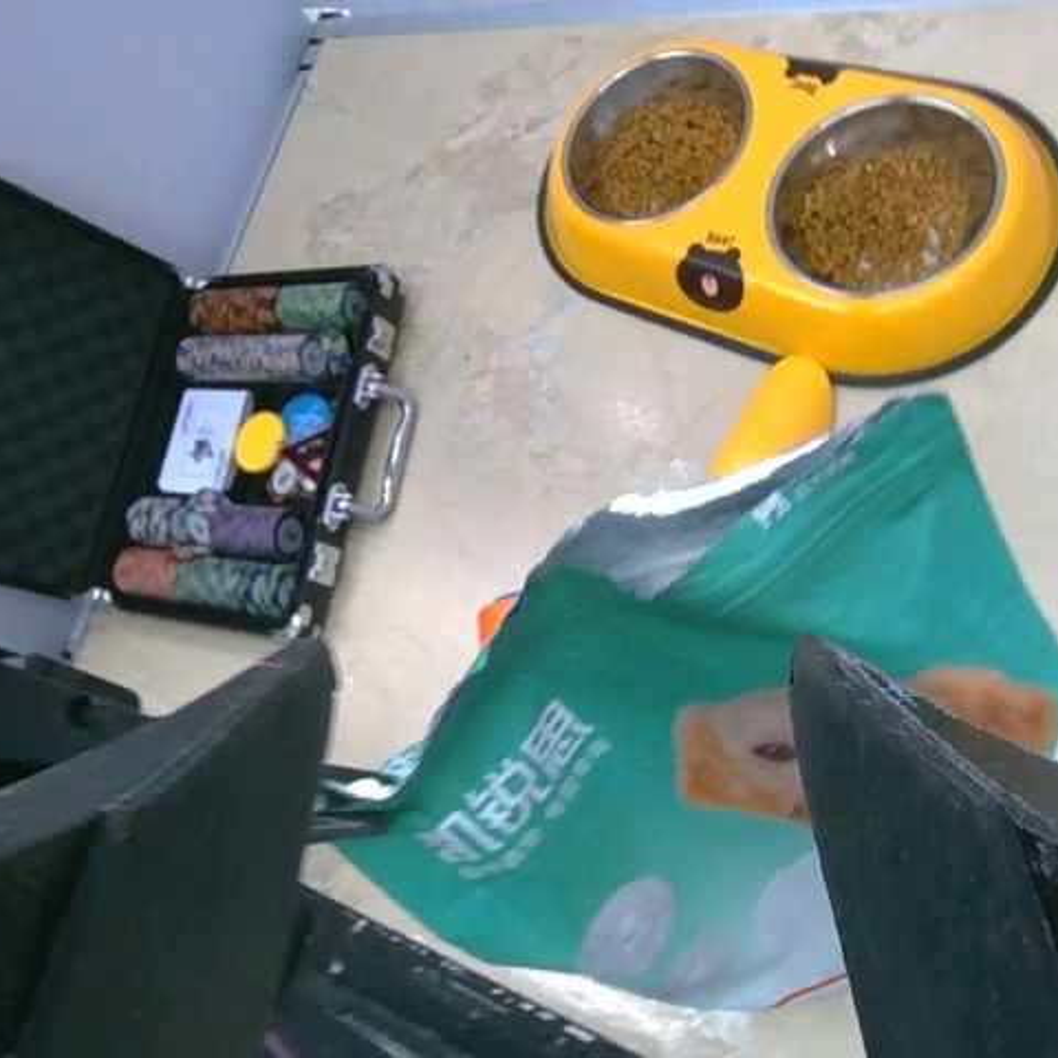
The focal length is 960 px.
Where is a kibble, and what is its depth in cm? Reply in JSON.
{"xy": [873, 221], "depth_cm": 60.7}
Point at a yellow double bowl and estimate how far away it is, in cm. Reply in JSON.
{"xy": [693, 265], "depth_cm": 62.2}
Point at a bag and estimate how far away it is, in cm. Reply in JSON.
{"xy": [596, 849], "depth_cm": 29.5}
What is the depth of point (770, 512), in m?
0.219
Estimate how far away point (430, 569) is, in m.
0.696
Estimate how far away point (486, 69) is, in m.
0.813
